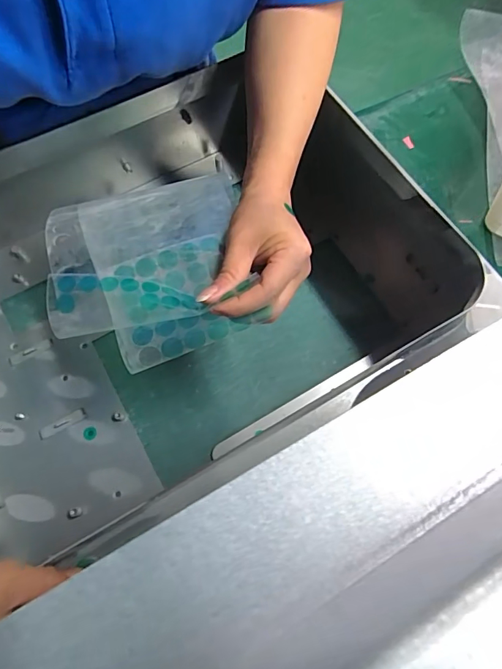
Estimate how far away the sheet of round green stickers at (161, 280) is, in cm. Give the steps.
Endpoints: (45, 246), (235, 205)
True size ≈ 13.5 cm
Size in pixels = sqrt((235 - 45)^2 + (246 - 205)^2) = 194 px
Focal length ≈ 440 px
Depth = focal length * true size / size in pixels = 440 * 13.5 / 194 = 30.6 cm
